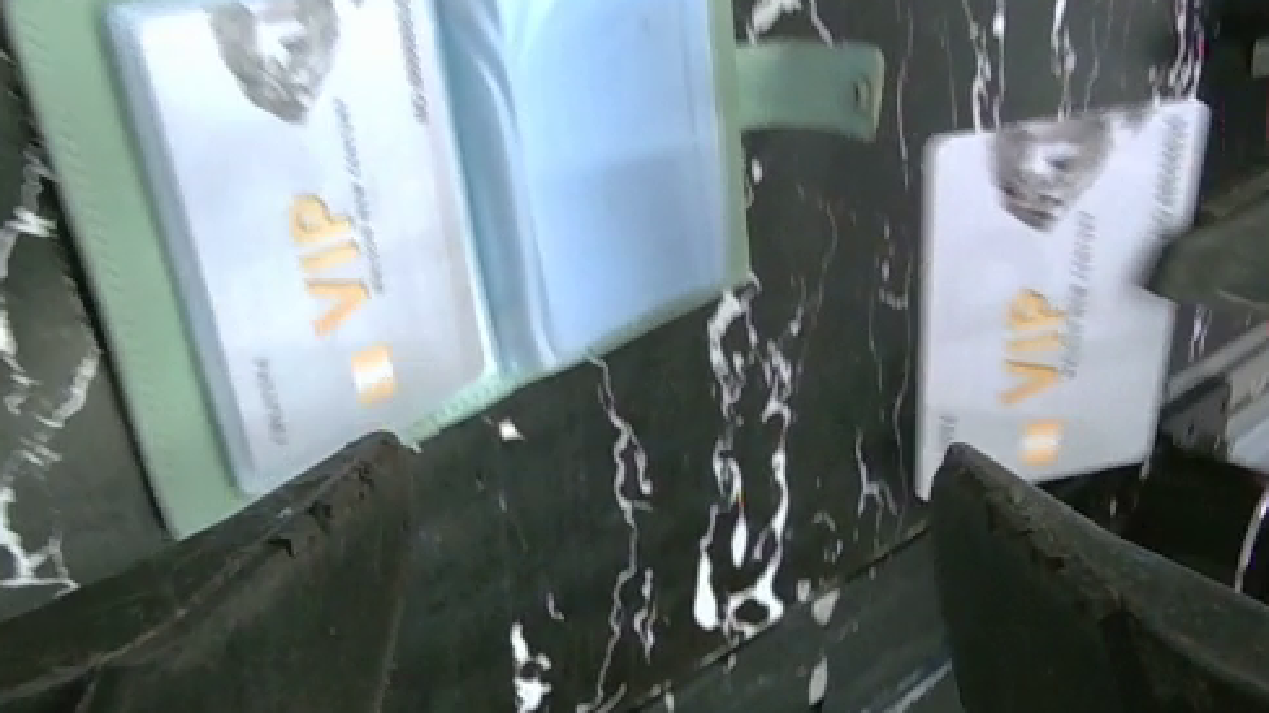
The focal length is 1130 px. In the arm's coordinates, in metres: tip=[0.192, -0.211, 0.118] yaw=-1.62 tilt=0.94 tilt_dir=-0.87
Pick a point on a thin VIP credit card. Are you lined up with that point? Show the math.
Thin VIP credit card: pixel (1046, 300)
Where the gripper would land if lowered straight down: (317, 301)
Offset right in the image ≈ 0.105 m
Offset up in the image ≈ -0.002 m
Image right, in the arm's axes = (cos(yaw), sin(yaw)) = (cos(-1.62), sin(-1.62)) = (-0.049, -0.999)
Image up, in the arm's axes = (-sin(yaw), cos(yaw)) = (0.999, -0.049)
Move = offset right × image right + offset up × image up = 0.105 × (-0.049, -0.999) + (-0.002) × (0.999, -0.049) = (-0.007, -0.105) m
Goal = tip + move = (0.192, -0.211) + (-0.007, -0.105) = (0.185, -0.316) m
Distance to move = √((-0.007)² + (-0.105)²) = 0.105 m
Lined up (within 0.02 m)? 0.105 ≥ 0.02, so no
